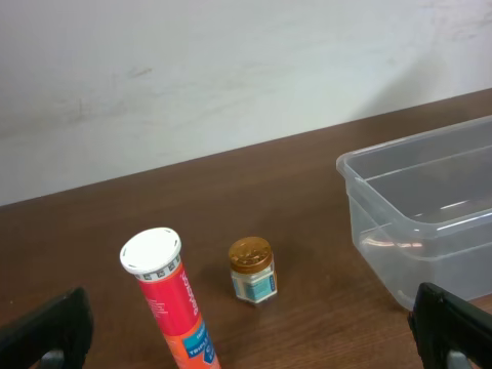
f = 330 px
### With respect to the camera, is the white cap at (x=153, y=247) moved farther or closer when it's brought to the gold lid?
farther

### In comparison with the gold lid, is the white cap at (x=153, y=247) positioned left or right in the photo?
left

### Is the gold lid narrow enough to fit between the fingers when they open to 2 cm?
no

### Is the white cap at (x=153, y=247) too wide for a parallel gripper with a 8 cm stroke?
no

